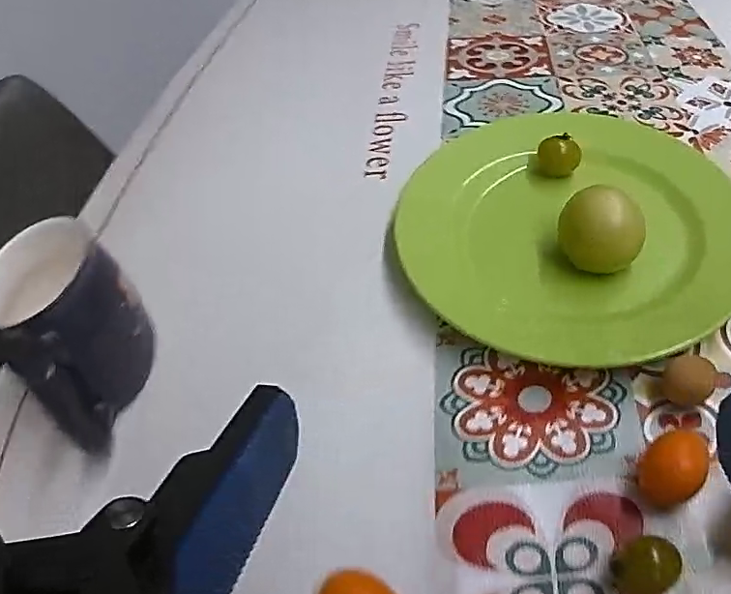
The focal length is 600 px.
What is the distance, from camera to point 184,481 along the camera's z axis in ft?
0.302

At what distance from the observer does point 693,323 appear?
0.874ft

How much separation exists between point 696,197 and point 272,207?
11.31 inches

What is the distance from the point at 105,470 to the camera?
11.65 inches

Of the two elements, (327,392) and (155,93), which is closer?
(327,392)

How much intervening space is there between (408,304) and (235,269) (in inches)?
4.68

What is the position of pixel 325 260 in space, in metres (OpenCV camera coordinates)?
(-0.025, -0.022, 0.370)

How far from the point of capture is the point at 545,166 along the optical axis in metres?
0.371

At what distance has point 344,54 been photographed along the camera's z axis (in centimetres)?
56.1

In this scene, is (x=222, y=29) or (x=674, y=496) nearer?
(x=674, y=496)

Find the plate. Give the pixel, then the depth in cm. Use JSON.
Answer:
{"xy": [475, 292], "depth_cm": 31.6}

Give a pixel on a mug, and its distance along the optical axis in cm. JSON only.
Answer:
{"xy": [64, 326], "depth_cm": 26.7}

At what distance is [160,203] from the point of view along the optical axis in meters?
0.443

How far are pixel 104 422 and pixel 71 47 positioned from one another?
1.022 m

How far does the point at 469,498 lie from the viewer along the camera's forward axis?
0.835 ft

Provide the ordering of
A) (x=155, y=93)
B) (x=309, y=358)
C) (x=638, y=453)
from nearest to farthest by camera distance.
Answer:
(x=638, y=453) < (x=309, y=358) < (x=155, y=93)

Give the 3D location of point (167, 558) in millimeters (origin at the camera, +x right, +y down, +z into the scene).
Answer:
(-30, 37, 77)

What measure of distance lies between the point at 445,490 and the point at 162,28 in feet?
4.656

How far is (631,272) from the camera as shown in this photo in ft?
1.028
